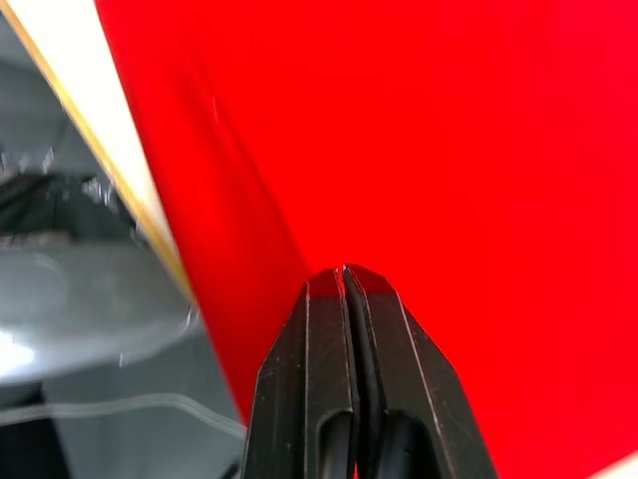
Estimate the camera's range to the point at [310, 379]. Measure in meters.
That's 0.062 m.
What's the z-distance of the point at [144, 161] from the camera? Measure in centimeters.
That's 16.3 cm.
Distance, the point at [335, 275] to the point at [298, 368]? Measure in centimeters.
The distance is about 2.9 cm.
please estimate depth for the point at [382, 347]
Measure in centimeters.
About 6.5 cm from the camera.
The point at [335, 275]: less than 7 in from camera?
yes
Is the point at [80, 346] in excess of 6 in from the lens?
yes
